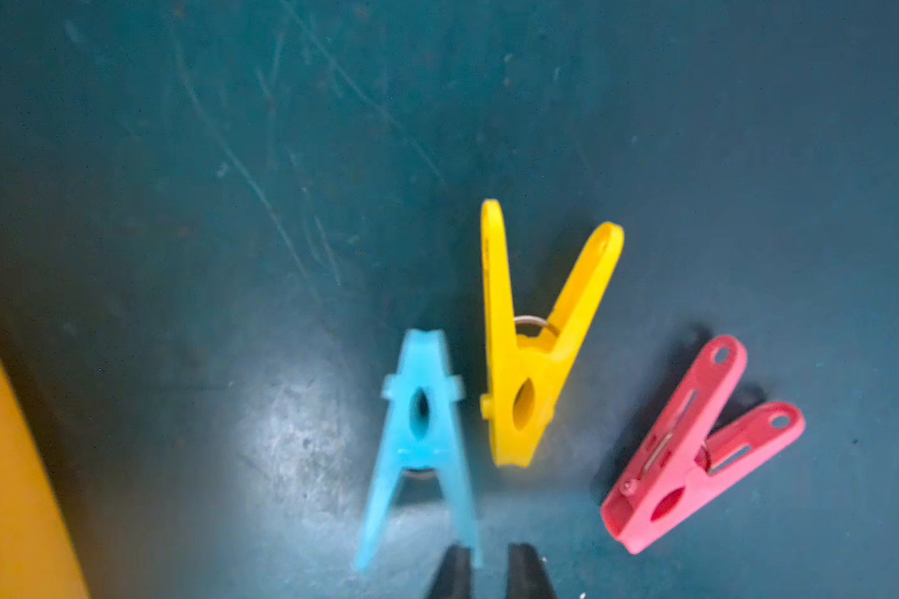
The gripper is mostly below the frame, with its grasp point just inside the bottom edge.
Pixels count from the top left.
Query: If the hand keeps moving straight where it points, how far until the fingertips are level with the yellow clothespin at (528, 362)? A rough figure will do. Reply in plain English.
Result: For the fingertips to be even with the yellow clothespin at (528, 362), the arm must advance 2 centimeters.
